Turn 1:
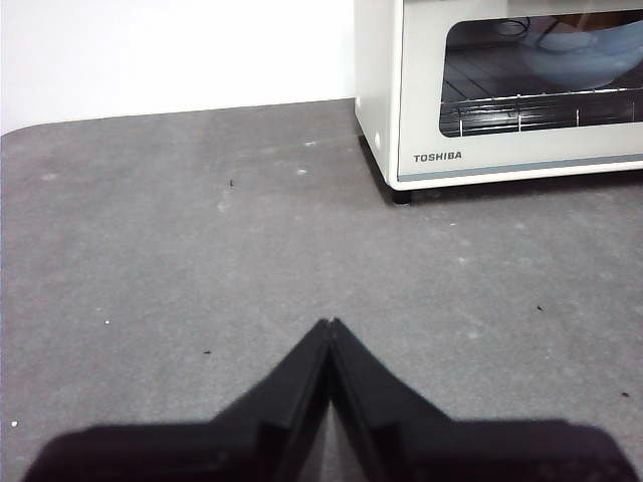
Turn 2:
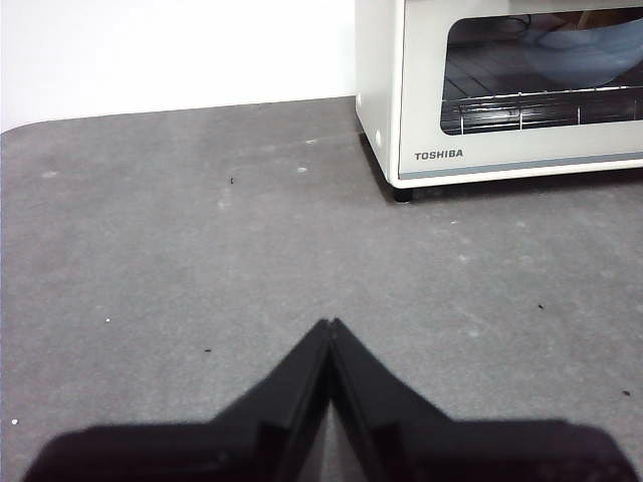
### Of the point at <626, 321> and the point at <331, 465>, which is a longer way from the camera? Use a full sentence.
Ranking the point at <626, 321> and the point at <331, 465> by depth, the farther comes out as the point at <626, 321>.

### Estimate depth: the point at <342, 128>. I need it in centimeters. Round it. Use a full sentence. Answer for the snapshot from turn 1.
The point at <342, 128> has a depth from the camera of 60 cm.

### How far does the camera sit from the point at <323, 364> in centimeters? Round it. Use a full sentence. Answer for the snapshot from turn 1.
The distance between the lens and the point at <323, 364> is 11 cm.

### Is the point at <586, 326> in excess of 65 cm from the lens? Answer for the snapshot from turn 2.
No.

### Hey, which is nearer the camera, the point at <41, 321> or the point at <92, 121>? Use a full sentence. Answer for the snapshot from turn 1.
Of the point at <41, 321> and the point at <92, 121>, the one in front from the camera's view is the point at <41, 321>.

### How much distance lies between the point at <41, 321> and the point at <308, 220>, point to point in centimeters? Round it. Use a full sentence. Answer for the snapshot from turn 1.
Going straight from the point at <41, 321> to the point at <308, 220> covers 22 cm.

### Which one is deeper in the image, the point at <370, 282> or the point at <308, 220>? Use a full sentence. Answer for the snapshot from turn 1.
Of the two, the point at <308, 220> and the point at <370, 282>, the farther is the point at <308, 220>.

